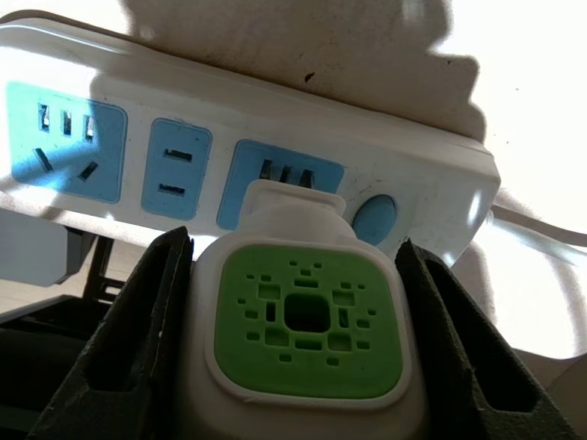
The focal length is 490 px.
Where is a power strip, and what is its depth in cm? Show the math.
Pixel: (120, 133)
Opposite edges: (197, 237), (243, 76)
Size in the image = √((243 - 197)² + (237 - 76)²) = 167 px
Physical size ≈ 5.5 cm
Distance from the camera = focal length × physical size / size in the image = 490 × 5.5 / 167 = 16.1 cm
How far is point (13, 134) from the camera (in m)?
0.148
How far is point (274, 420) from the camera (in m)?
0.074
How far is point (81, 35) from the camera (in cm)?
14.6
